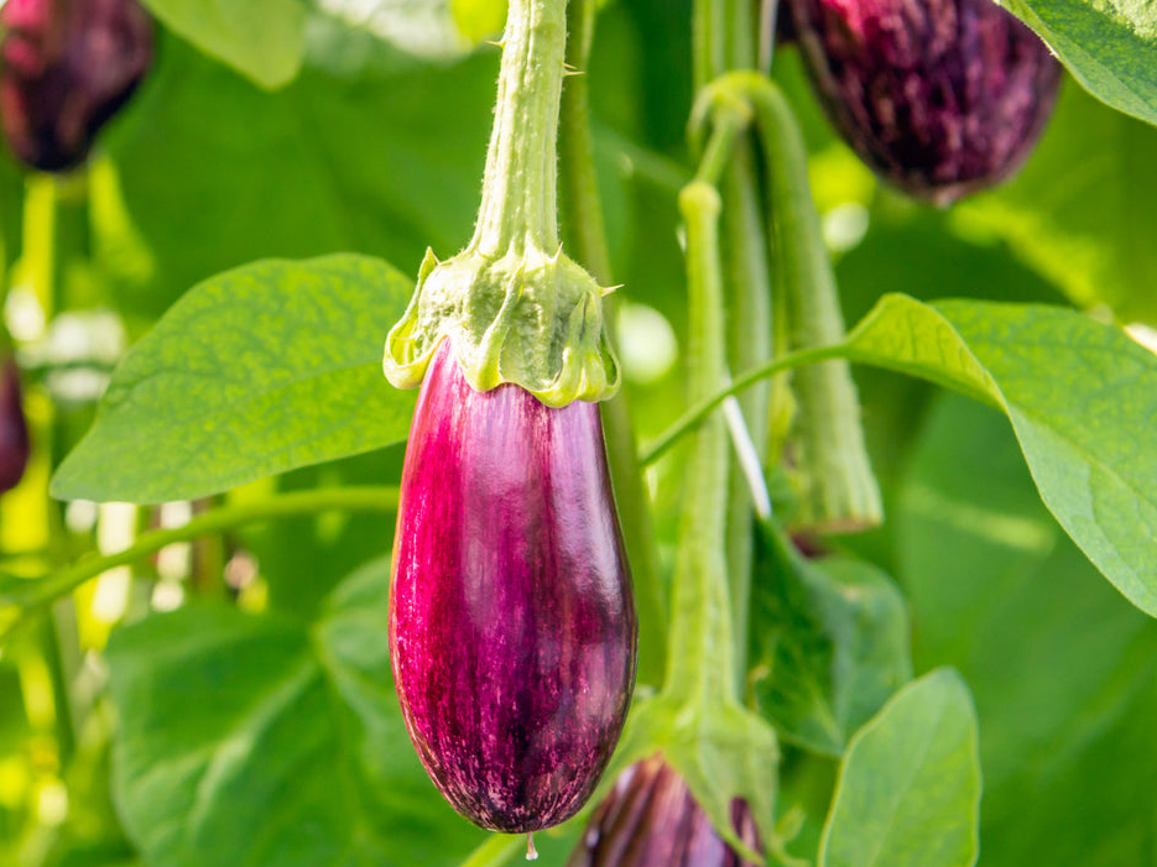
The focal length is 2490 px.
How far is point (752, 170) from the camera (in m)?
0.78
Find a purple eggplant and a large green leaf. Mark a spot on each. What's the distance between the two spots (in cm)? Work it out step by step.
Purple eggplant: at (511, 599), depth ≈ 54.3 cm
Large green leaf: at (306, 820), depth ≈ 79.9 cm
Offset across the image ≈ 10.8 cm
Depth offset = 79.9 − 54.3 = 25.6 cm
Distance = √(offset across the image² + depth offset²) = √(10.8² + 25.6²) = 27.8 cm
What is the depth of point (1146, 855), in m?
0.94
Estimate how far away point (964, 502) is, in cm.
99.1
